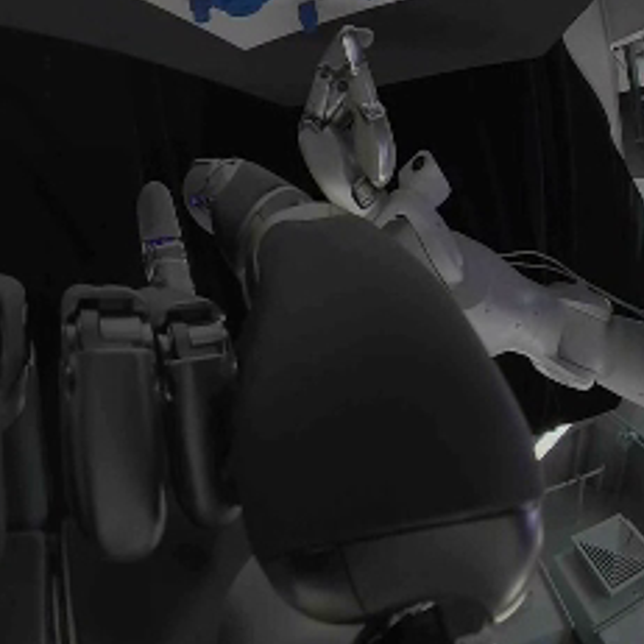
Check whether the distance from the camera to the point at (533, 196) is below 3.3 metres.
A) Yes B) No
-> A
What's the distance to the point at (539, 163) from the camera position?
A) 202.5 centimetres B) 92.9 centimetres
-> A
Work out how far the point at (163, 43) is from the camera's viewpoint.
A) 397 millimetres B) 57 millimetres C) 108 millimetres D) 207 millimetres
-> A
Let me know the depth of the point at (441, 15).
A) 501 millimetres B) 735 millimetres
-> A
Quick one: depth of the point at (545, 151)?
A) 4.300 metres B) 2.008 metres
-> B
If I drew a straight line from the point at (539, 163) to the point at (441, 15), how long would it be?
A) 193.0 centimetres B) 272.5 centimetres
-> A
